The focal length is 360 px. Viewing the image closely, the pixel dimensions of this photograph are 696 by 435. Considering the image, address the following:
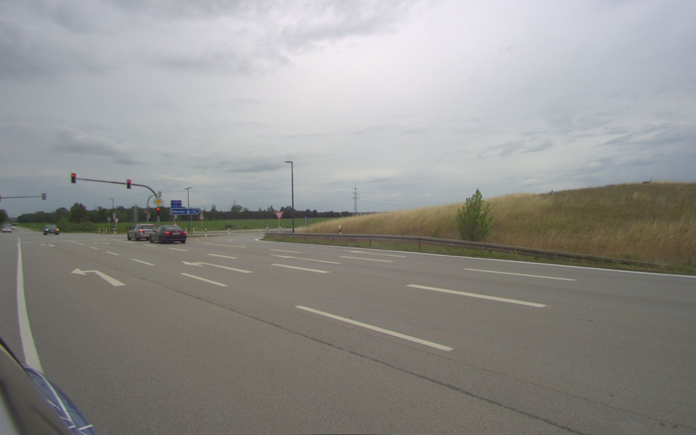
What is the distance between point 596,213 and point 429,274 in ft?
58.8

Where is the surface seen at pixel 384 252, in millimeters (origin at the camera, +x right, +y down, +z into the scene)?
(2212, 1861, 19041)

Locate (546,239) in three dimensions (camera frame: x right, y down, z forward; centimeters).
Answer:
(1056, 114, 1872)

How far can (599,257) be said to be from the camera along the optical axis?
12383 mm

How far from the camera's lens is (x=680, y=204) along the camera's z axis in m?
23.5

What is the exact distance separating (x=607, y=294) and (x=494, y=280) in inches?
95.3

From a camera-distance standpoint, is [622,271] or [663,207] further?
[663,207]

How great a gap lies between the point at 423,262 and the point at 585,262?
5.44m

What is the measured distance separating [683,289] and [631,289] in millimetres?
1083

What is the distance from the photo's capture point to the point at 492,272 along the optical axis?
10660 millimetres

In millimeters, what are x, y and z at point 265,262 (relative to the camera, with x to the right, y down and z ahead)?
(-2930, 1724, 13708)

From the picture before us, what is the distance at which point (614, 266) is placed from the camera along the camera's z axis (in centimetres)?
1164

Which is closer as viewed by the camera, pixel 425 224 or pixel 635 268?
pixel 635 268

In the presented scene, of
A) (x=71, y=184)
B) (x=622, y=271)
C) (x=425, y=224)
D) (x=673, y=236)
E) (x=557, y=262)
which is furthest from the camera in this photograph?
(x=71, y=184)

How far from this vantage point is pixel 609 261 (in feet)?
39.8

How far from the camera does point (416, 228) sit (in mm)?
26310

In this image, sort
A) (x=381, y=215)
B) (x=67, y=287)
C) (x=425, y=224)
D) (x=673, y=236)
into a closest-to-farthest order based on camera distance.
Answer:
1. (x=67, y=287)
2. (x=673, y=236)
3. (x=425, y=224)
4. (x=381, y=215)

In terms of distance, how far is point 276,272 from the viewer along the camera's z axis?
11085 mm

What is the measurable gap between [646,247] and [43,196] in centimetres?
7695

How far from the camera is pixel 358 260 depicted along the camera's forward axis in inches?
586

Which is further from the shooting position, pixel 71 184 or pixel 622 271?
pixel 71 184

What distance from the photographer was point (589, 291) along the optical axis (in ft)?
24.7

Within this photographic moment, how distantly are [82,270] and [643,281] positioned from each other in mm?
16635
